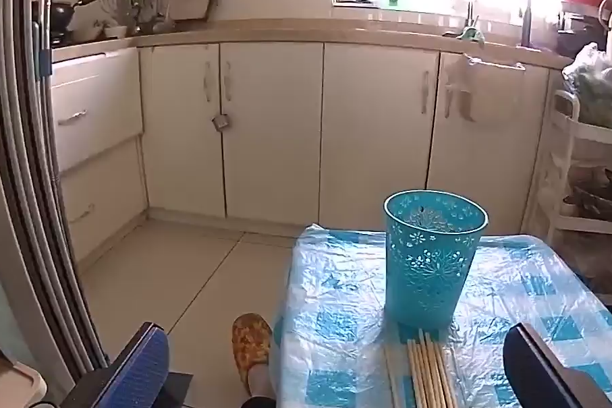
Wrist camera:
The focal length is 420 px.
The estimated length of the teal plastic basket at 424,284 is 196 mm.
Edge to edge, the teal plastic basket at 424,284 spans 109 mm.
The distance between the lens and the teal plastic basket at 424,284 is 510 mm.
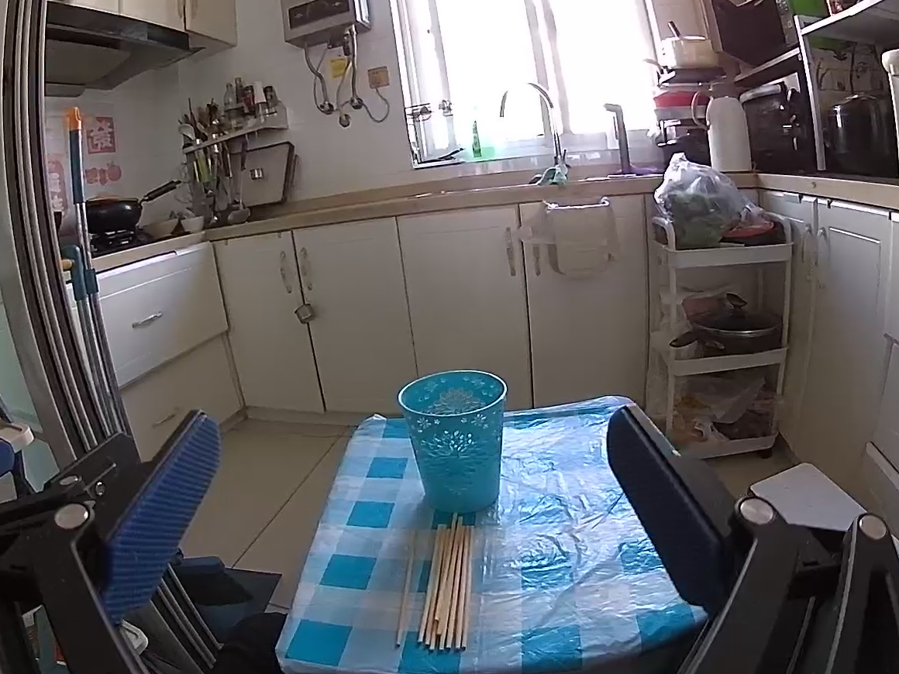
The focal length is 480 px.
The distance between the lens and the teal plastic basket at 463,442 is 536 mm.
